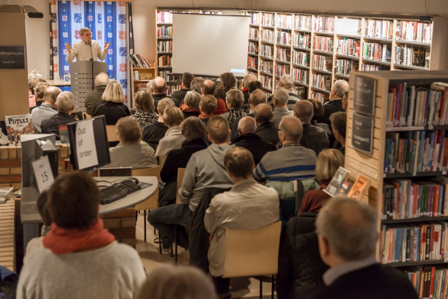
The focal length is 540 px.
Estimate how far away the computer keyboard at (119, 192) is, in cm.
356.6
